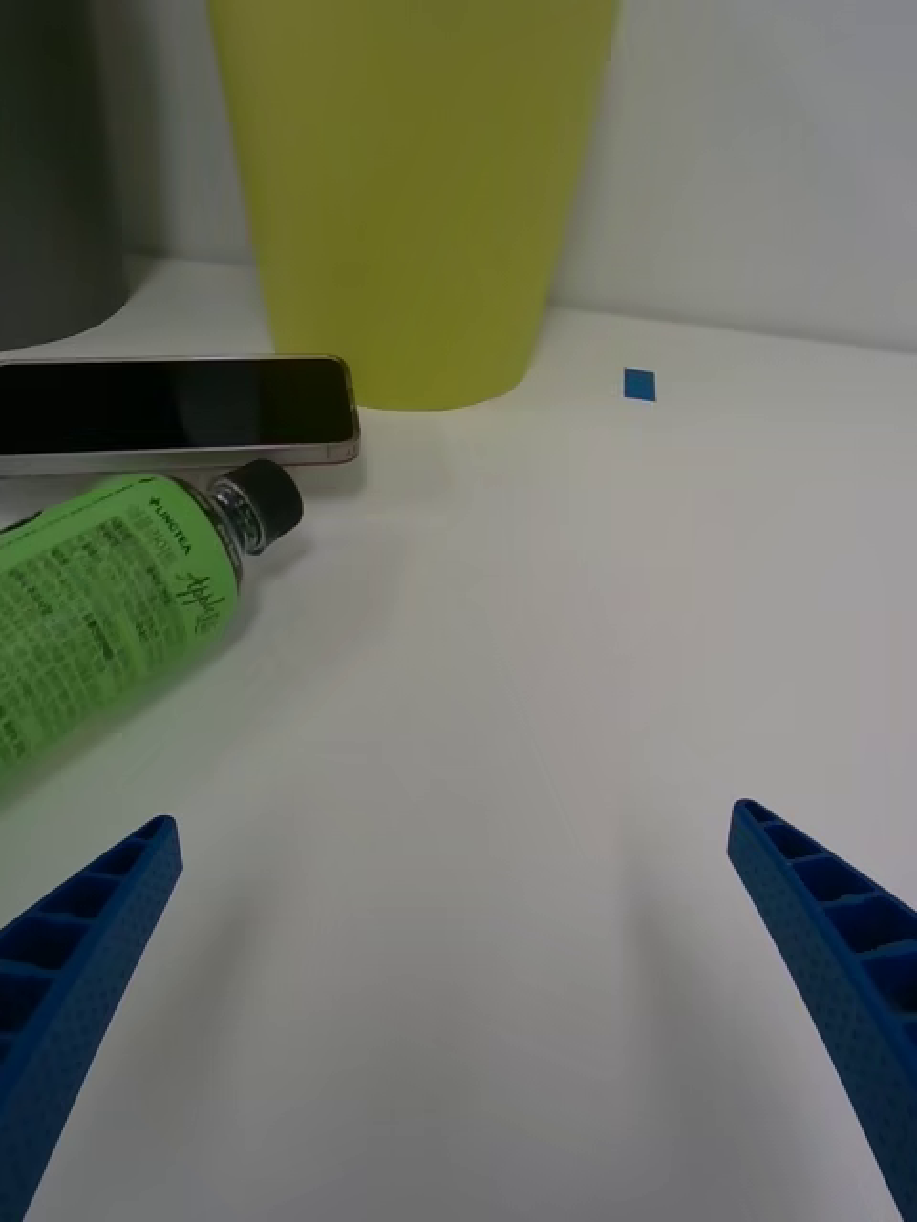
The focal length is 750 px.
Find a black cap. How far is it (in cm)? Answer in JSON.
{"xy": [276, 499], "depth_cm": 27.8}
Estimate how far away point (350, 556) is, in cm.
32.0
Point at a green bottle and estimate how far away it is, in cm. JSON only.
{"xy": [86, 604], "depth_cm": 21.5}
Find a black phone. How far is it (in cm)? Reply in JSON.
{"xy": [42, 417], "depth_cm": 30.9}
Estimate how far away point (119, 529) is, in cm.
22.6
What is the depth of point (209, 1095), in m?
0.177
